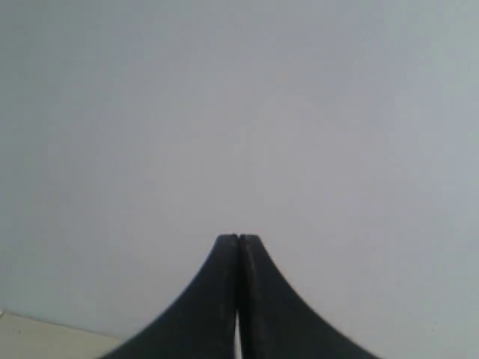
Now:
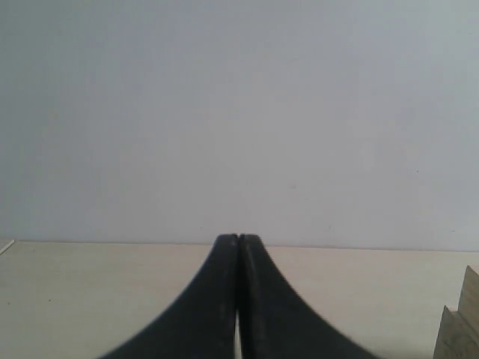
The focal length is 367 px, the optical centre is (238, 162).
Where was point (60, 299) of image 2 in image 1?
out of view
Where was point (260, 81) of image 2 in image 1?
[289, 192]
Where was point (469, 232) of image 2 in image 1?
out of view
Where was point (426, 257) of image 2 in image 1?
out of view
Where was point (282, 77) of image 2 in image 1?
[312, 193]
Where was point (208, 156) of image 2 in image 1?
hidden
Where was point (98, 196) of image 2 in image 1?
[97, 271]
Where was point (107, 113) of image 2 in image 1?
[123, 193]
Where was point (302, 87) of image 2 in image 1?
[332, 207]
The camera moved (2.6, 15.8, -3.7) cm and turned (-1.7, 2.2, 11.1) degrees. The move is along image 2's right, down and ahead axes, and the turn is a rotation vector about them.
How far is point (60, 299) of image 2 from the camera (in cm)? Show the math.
Same point in image 1: out of view, so can't triangulate
Estimated depth ~ 54.5 cm
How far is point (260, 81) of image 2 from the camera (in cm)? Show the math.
Same point in image 1: (289, 192)
Lens distortion: small
Without the rotation = (289, 192) rotated by (1.7, -2.2, -11.1) degrees = (278, 172)
Parallax in y = 172 - 81 = 91 px
Pixels from centre = 172 - 162 = 10 px
Depth = (focal length * move down - pixels from centre * move ahead) / parallax = (367 * 15.8 - 10 * (-3.7)) / 91 = (5798.6 - (-37)) / 91 = 5835.6 / 91 = 64.1 cm
